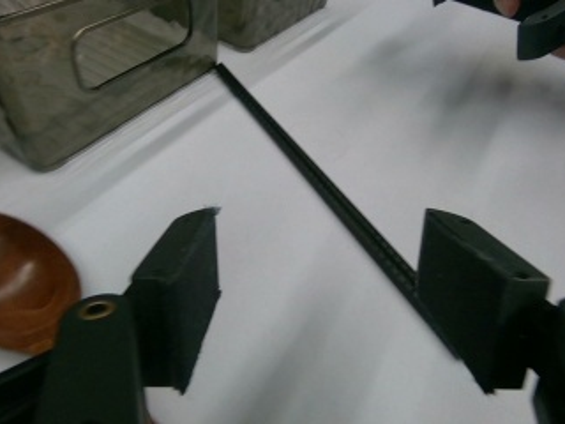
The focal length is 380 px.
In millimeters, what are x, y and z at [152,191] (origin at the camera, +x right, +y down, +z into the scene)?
(-68, -11, 203)

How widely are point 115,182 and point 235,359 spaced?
113 mm

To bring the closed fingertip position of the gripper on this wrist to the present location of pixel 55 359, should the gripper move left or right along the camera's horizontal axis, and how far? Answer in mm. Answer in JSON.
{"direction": "left", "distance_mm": 43}

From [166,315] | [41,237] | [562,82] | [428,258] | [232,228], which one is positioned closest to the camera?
[166,315]

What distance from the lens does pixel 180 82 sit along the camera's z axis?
0.255 m

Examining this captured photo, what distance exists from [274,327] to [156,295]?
104mm

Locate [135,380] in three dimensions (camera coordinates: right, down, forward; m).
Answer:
(-0.020, 0.022, 0.051)

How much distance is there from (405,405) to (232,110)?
0.197m

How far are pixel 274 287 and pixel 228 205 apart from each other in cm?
5.3

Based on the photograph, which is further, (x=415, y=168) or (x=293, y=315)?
(x=415, y=168)

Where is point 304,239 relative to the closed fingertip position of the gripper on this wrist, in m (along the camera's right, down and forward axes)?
(0.001, 0.006, 0.083)

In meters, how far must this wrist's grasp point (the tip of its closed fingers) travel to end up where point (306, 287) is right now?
0.071

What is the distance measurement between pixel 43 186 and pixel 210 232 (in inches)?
5.80

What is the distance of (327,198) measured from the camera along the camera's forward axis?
0.214 metres

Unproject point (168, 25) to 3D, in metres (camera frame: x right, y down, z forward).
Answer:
(-0.066, -0.109, 0.223)

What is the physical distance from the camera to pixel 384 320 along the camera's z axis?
0.173 meters

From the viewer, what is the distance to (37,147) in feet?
0.613

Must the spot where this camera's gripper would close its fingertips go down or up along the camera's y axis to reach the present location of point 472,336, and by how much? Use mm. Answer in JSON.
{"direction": "down", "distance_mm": 18}

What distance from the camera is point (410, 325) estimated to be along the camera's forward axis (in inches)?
6.80

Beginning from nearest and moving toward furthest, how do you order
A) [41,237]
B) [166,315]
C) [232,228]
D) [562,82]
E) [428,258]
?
[166,315] → [428,258] → [41,237] → [232,228] → [562,82]

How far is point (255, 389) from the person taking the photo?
14.7 centimetres

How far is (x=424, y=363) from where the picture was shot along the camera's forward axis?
16.2 cm

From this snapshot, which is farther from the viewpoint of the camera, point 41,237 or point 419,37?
point 419,37

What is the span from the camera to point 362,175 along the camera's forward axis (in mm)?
234

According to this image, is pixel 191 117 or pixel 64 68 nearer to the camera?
pixel 64 68

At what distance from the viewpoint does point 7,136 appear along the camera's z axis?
0.187 metres

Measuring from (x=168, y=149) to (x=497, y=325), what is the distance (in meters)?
0.196
